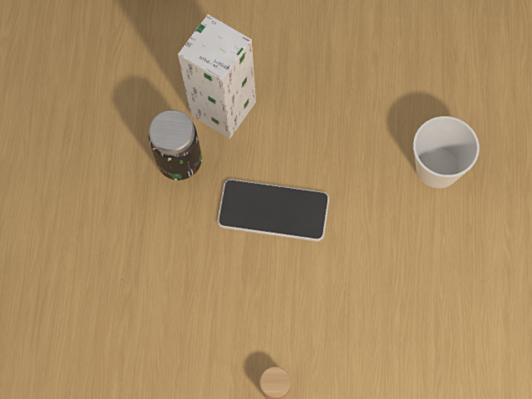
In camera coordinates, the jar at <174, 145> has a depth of 1.38 m.
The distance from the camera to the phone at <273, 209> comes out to 1.46 m.
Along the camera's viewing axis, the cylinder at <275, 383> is 1.34 m out.
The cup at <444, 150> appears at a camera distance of 1.49 m.
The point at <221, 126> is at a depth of 1.48 m.
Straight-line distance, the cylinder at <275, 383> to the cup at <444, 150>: 0.42 m.
